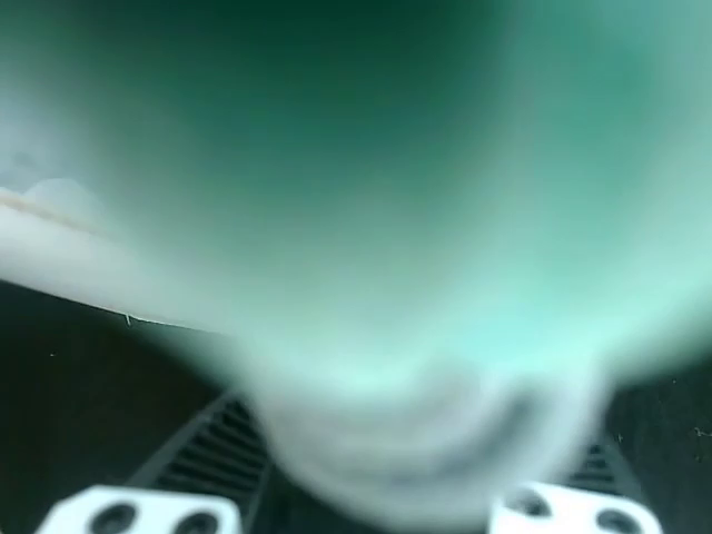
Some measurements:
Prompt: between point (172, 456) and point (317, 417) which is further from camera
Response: Point (317, 417).

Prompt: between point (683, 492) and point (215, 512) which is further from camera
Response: Point (683, 492).

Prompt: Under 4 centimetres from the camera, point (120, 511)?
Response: No.

